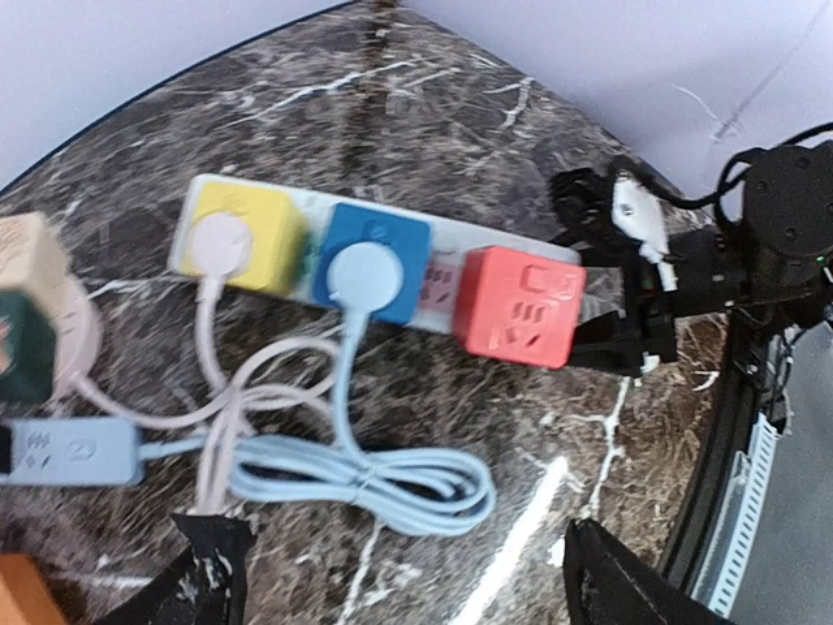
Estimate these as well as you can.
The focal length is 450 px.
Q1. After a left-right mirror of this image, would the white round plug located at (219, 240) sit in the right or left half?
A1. right

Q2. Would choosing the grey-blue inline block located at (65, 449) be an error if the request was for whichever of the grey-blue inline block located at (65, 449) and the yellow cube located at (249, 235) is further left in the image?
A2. no

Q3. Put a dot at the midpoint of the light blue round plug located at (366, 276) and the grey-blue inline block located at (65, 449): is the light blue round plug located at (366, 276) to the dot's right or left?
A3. right

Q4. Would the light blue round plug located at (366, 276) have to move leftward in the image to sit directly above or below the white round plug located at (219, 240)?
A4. yes

